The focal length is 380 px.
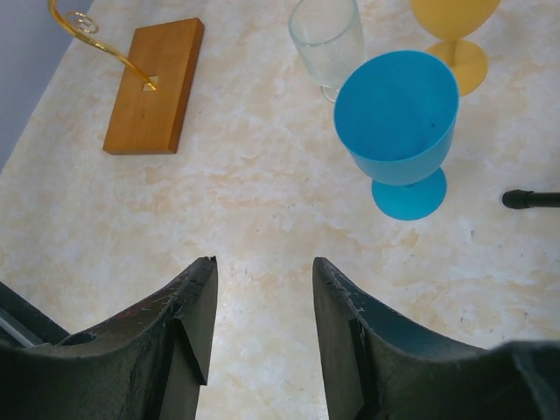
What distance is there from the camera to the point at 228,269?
0.447 meters

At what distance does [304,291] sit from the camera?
1.340 ft

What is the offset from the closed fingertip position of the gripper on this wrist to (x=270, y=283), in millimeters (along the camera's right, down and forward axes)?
(-3, 60, 276)

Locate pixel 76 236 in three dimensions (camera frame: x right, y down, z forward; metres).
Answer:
(-0.298, 0.039, 0.545)

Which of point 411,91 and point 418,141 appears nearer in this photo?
point 411,91

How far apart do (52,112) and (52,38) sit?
0.169m

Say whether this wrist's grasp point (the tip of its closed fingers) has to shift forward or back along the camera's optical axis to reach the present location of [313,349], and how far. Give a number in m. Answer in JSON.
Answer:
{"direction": "forward", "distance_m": 0.239}

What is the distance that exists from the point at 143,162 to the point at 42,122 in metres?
0.261

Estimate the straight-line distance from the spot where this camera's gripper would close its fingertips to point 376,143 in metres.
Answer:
0.208

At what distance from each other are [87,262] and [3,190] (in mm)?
257

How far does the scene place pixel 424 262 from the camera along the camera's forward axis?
37.6 cm

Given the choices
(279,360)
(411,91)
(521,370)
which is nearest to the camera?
(521,370)

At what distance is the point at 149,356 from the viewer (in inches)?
2.65

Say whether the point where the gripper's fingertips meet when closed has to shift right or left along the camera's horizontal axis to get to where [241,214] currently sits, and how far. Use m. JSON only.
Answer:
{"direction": "left", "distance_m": 0.039}

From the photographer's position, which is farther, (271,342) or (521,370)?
(271,342)

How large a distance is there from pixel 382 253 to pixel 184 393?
1.067 feet

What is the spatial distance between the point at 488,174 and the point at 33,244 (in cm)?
62.5

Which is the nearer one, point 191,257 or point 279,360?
point 279,360

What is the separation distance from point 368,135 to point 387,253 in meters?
0.139

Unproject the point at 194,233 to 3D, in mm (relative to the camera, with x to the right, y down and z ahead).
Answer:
(-108, 29, 477)

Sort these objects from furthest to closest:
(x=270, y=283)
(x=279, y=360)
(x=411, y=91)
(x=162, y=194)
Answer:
1. (x=162, y=194)
2. (x=270, y=283)
3. (x=279, y=360)
4. (x=411, y=91)

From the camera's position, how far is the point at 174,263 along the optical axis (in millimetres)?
474

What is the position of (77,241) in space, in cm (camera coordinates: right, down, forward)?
(-29.5, 4.7, 54.2)

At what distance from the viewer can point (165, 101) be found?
0.531 metres

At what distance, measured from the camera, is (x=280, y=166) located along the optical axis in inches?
18.20

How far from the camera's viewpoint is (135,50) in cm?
58.5

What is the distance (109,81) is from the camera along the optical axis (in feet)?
2.025
